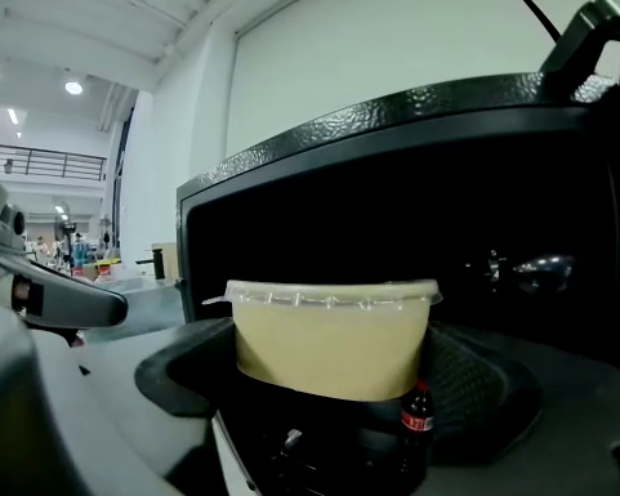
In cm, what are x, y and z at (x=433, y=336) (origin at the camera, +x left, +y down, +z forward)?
(-6.0, 4.5, 8.2)

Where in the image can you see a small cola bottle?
[416, 419]

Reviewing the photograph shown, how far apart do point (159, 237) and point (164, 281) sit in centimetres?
45.8

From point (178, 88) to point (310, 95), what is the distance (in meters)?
1.233

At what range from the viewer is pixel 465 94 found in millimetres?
57

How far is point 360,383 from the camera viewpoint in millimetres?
80

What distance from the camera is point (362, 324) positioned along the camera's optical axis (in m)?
0.079

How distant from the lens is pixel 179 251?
208 millimetres

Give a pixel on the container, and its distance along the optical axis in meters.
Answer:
(331,334), 0.084 meters

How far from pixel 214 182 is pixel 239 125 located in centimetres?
111.2

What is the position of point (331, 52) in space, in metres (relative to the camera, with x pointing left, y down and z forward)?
(-0.086, -0.917, 0.654)

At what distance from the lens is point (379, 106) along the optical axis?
0.079 metres

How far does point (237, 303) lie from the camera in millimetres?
105

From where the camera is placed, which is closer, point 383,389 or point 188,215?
point 383,389

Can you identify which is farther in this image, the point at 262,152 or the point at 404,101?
the point at 262,152

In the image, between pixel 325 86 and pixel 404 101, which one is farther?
pixel 325 86

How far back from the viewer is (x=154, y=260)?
957mm

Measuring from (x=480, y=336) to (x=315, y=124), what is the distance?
0.138 m

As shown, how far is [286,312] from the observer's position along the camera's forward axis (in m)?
0.093
